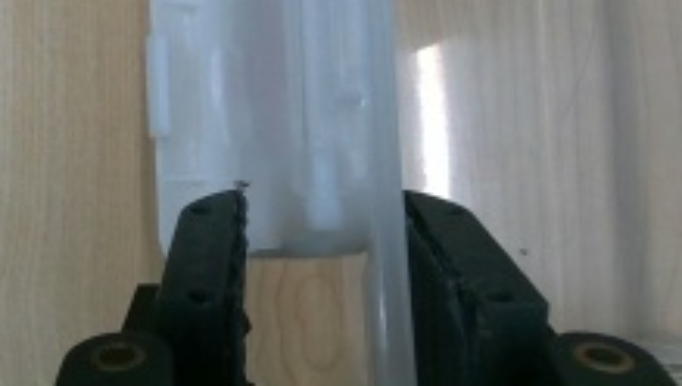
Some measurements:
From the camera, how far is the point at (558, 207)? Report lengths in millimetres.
186 millimetres.

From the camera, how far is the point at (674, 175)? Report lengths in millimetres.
189 millimetres.

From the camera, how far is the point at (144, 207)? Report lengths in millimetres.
176 millimetres.

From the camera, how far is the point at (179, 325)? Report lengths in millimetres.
74 millimetres.

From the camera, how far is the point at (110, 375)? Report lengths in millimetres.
66 millimetres.

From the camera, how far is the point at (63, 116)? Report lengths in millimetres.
176 millimetres.

